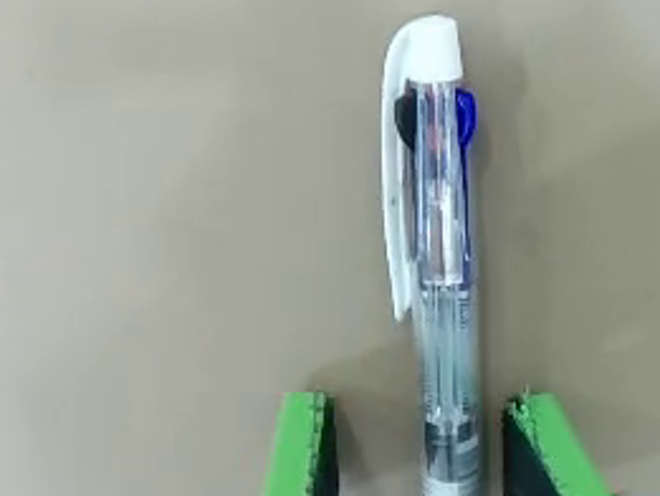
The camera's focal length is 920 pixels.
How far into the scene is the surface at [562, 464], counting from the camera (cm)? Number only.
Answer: 12.7
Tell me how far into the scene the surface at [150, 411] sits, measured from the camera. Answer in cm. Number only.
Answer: 16.9
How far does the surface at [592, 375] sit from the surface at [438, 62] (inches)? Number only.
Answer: 2.3
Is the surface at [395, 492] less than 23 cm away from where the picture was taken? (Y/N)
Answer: Y
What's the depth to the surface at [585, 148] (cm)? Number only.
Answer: 13.3
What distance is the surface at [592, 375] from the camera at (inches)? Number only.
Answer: 5.8
